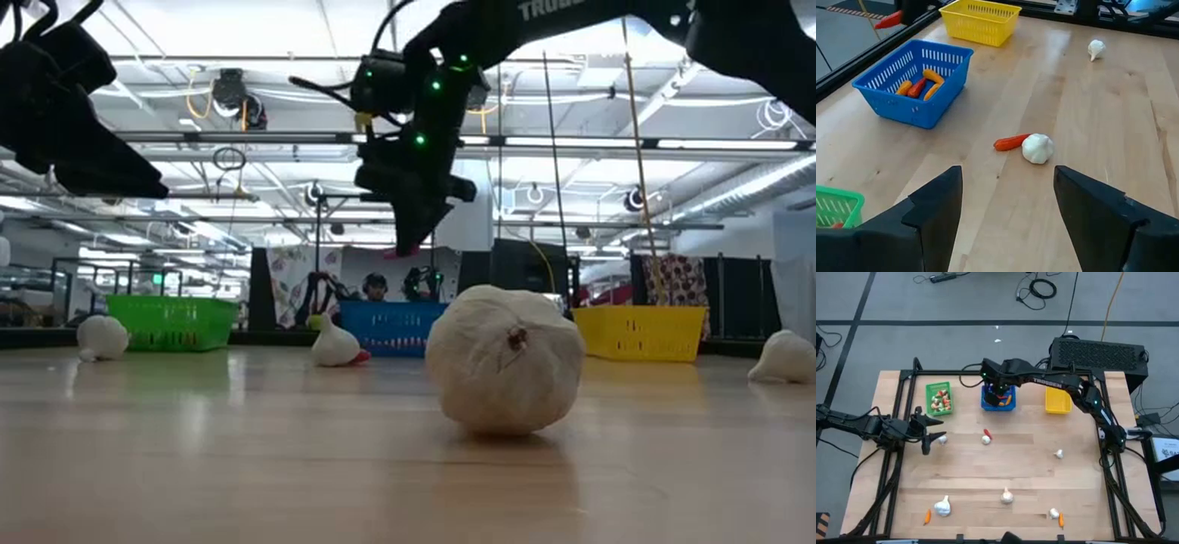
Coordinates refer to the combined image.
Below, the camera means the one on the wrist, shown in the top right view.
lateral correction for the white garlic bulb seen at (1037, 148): Right
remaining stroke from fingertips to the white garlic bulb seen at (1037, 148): 168 millimeters
